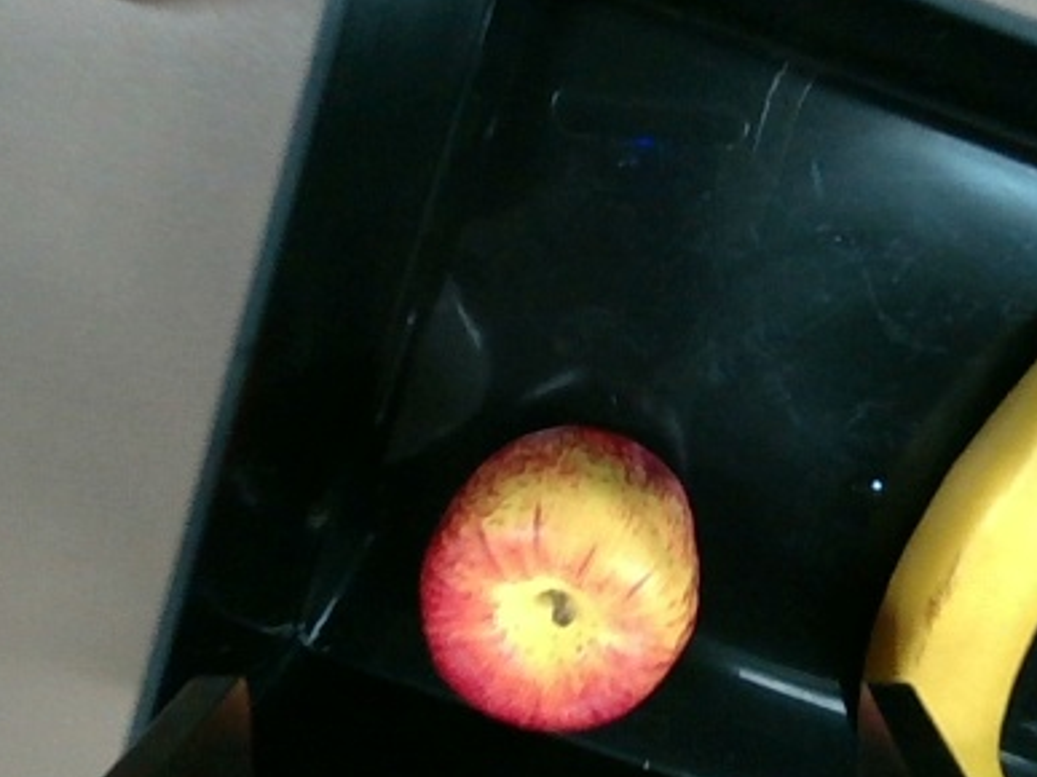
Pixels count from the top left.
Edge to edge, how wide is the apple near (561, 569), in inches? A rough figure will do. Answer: Approx. 3 inches.
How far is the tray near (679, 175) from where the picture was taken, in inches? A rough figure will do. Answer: Approx. 11 inches.
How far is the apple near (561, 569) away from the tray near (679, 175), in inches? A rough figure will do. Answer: Approx. 4 inches.
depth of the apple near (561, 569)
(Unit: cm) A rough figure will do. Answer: Approx. 25 centimeters.
